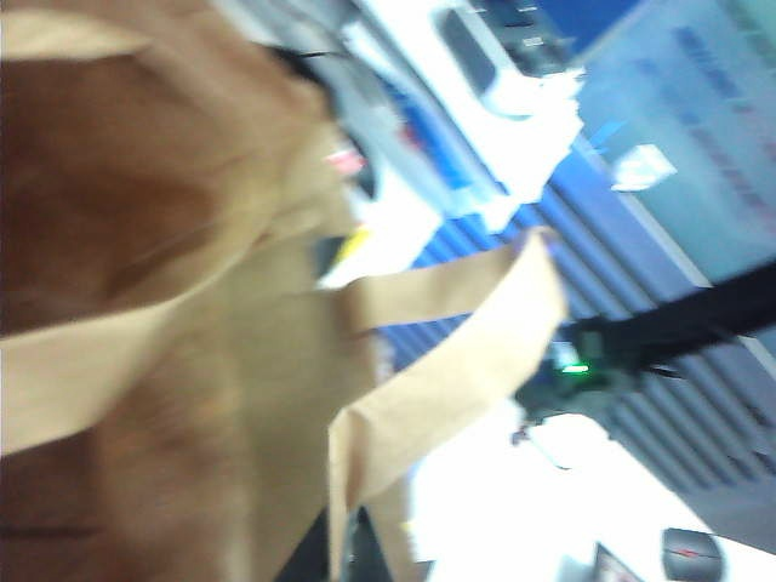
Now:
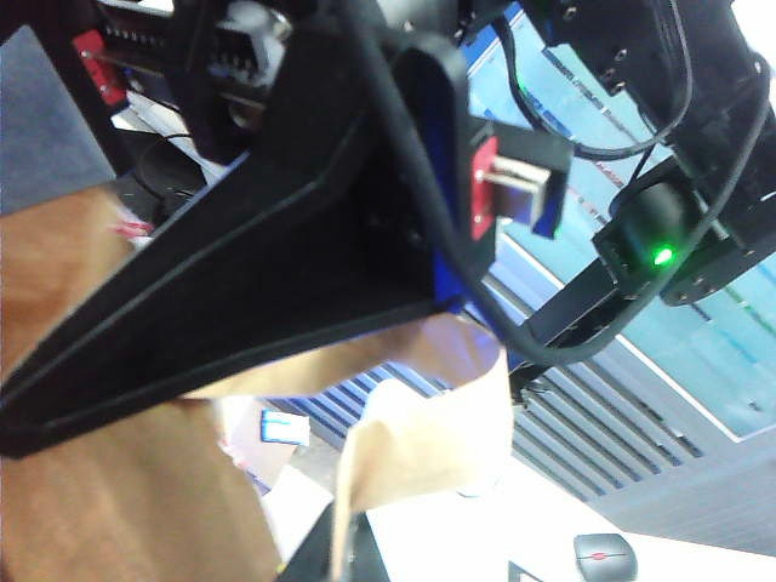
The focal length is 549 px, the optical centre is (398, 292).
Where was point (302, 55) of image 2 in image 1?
moved
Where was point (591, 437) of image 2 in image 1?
[683, 432]
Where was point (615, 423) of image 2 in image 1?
[714, 422]
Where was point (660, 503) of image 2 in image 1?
[746, 513]
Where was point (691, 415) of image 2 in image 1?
out of view
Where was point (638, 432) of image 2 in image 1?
[738, 435]
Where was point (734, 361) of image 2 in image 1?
out of view
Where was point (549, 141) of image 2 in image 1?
moved
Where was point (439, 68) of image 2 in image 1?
moved
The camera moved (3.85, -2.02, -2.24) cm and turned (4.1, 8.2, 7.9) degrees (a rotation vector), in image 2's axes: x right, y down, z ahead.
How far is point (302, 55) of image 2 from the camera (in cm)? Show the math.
Same point in image 1: it moved, so can't triangulate
Estimated depth ≈ 9.2 cm
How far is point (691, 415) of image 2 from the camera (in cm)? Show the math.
Same point in image 1: out of view, so can't triangulate
Estimated depth ≈ 116.6 cm
